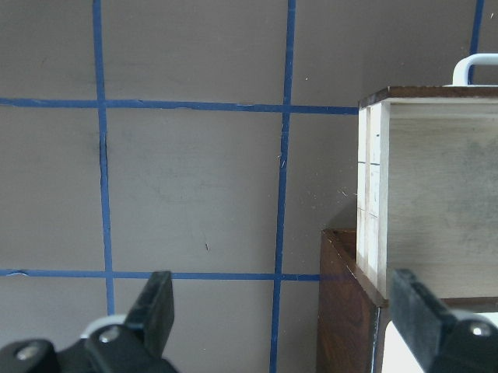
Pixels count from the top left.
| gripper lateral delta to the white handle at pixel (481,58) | Right by 8 in. |
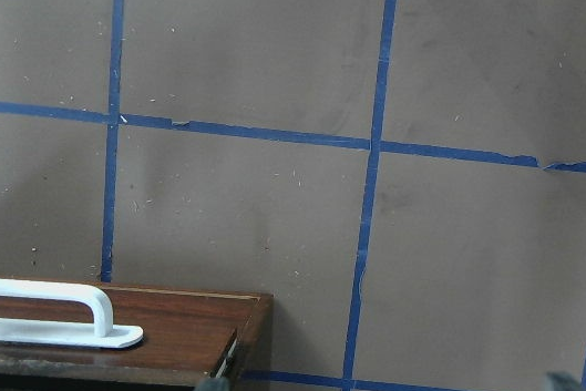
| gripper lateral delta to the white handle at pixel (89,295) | Left by 8 in. |
